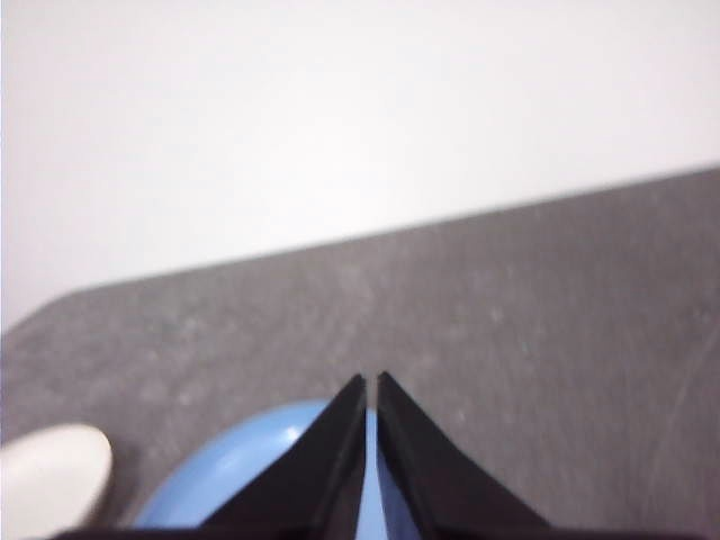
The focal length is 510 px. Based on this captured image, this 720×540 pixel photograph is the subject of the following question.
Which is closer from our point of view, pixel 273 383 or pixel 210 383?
pixel 273 383

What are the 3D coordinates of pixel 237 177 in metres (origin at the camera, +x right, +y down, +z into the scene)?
(-0.199, -0.139, 0.770)

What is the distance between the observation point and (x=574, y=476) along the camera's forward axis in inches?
12.39

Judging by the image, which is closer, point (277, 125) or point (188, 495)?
point (188, 495)

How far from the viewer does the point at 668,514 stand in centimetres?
27.7

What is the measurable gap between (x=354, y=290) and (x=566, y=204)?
0.311m

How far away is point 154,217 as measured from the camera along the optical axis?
2.718 feet

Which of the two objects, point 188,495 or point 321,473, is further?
point 188,495

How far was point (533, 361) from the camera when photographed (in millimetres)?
421

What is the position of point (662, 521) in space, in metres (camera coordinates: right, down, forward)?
(0.158, 0.137, 0.274)

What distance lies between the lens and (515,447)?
1.140 feet

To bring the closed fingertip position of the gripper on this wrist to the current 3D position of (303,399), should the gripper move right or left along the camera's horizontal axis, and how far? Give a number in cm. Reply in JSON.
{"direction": "left", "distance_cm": 6.1}

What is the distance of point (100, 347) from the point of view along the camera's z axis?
0.705 metres

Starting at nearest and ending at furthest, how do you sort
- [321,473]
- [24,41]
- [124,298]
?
[321,473] → [24,41] → [124,298]

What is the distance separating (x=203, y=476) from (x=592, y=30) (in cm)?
62.7

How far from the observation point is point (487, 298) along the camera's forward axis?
20.77 inches

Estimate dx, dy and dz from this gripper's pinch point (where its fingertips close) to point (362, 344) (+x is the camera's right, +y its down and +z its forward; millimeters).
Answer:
(-7, 48, 394)

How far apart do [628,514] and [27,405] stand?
0.641 metres

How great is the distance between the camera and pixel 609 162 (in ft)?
2.211

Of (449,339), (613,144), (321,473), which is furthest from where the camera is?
(613,144)

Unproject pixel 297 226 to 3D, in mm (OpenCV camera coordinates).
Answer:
(-112, -66, 796)

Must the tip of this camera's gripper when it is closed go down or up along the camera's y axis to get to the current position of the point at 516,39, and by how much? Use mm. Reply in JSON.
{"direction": "up", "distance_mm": 308}

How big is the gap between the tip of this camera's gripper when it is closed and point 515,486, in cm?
24.2

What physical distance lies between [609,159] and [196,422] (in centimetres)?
59.2

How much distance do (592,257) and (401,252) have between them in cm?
25.2

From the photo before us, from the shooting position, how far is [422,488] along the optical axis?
0.244 feet

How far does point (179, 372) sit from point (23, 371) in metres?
0.296
